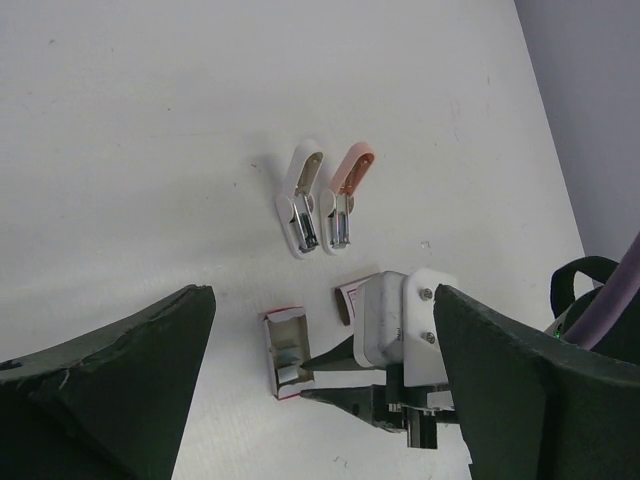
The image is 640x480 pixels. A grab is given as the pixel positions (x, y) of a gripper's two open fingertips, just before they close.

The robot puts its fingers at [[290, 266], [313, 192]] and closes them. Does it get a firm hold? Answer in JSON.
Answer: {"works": false, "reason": "blocked"}

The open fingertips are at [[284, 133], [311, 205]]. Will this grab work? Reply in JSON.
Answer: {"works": true}

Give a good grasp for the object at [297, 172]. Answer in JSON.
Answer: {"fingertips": [[274, 128], [331, 198]]}

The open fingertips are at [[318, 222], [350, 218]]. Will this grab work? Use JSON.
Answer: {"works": true}

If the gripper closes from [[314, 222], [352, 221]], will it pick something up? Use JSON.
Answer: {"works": true}

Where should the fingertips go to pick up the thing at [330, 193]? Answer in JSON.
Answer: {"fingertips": [[319, 165], [375, 171]]}

